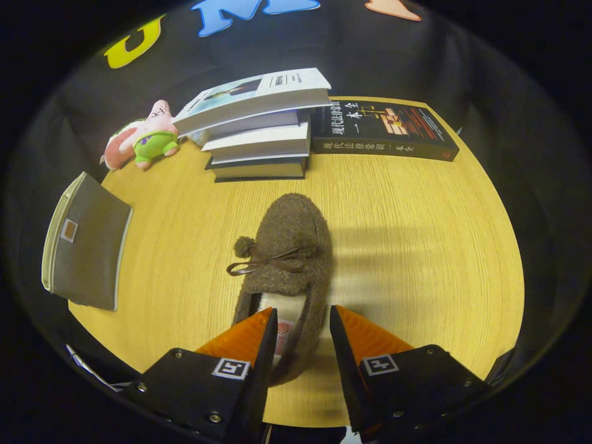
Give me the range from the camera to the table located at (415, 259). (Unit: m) The camera is 0.212 m from the table located at (415, 259).
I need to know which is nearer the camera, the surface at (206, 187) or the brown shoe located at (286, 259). The brown shoe located at (286, 259) is closer.
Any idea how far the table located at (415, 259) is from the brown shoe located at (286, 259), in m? Looks like 0.159 m.
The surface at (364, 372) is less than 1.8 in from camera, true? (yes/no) No.
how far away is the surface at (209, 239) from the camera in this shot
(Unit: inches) Depth: 11.1 in.
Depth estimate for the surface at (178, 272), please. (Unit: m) Maybe 0.263 m.
